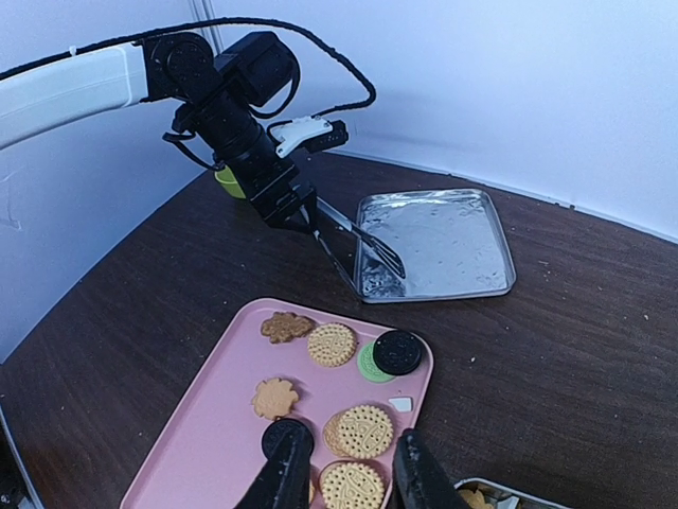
If the robot exchanged the positions of the brown flower cookie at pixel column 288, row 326 and the black round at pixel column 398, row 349, would the black round appear on the right or left of the brown flower cookie? Answer: Left
If you scanned the image starting at its right edge, which would you reach last, the black round or the brown flower cookie? Answer: The brown flower cookie
